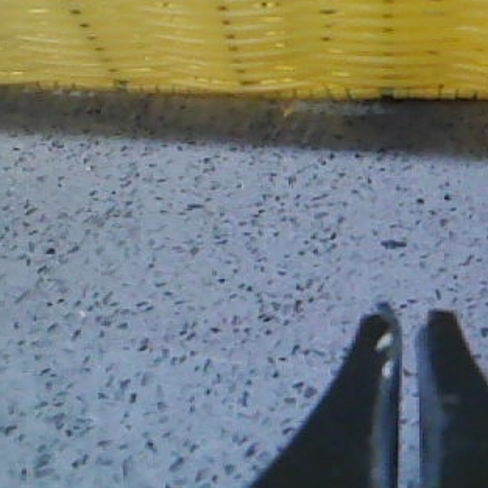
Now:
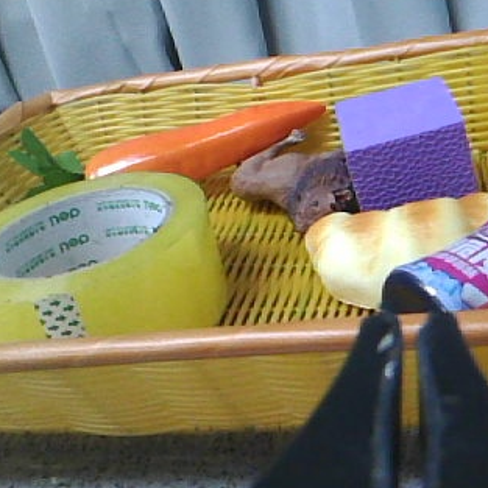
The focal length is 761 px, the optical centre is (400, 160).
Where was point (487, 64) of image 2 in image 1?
out of view
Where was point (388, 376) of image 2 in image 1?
on the gripper
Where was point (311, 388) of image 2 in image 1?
[193, 18]
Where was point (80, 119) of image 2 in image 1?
out of view
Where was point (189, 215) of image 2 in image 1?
out of view
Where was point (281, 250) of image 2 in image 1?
out of view
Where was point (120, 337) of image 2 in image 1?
out of view
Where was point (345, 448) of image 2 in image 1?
on the gripper
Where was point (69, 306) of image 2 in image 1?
out of view
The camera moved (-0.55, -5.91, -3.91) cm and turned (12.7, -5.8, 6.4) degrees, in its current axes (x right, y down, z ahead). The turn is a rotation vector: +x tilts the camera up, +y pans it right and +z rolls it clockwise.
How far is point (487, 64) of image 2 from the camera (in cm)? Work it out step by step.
Match in image 1: out of view, so can't triangulate
Estimated depth ≈ 45.5 cm
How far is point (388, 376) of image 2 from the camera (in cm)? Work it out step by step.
Match in image 1: it moves with the camera, so can't triangulate
Estimated depth ≈ 9.1 cm
